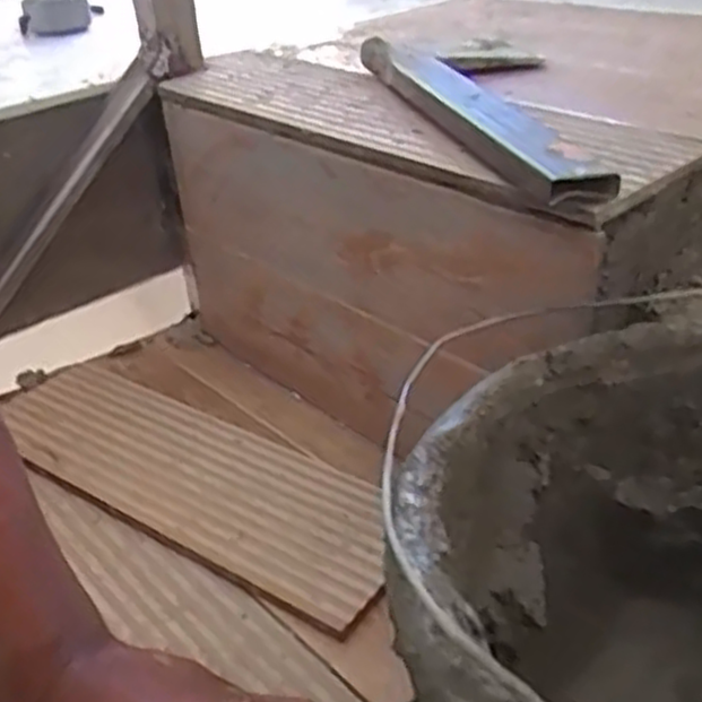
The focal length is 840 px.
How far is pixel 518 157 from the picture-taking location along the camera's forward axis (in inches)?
14.63

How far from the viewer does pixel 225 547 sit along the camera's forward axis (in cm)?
47.6

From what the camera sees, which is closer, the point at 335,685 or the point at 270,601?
the point at 335,685

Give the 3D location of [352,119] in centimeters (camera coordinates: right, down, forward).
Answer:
(0.1, -13.6, 49.2)

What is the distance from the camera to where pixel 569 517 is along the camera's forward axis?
1.162 feet

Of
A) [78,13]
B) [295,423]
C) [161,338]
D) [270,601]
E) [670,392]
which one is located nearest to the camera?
[670,392]

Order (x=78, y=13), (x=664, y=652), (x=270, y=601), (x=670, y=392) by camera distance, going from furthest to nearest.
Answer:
(x=78, y=13), (x=270, y=601), (x=664, y=652), (x=670, y=392)

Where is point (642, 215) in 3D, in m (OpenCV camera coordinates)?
(0.134, -0.063, 0.387)

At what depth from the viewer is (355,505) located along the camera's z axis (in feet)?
1.630

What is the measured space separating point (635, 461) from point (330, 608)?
0.575 feet

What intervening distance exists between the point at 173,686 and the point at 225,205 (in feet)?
1.081

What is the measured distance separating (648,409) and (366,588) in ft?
0.589

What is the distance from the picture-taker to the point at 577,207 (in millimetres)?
357

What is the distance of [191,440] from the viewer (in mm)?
563

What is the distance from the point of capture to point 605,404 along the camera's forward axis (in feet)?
1.127

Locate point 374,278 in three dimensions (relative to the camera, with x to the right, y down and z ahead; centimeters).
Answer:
(1.4, -4.2, 48.9)

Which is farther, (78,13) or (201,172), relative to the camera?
(78,13)

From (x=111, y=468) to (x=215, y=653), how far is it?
0.166 meters

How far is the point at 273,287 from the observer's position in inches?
23.02

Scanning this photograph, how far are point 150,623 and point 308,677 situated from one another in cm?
9.2

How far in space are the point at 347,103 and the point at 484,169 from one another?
0.150 meters

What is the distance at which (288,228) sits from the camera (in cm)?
53.8

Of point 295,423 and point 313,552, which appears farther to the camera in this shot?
point 295,423
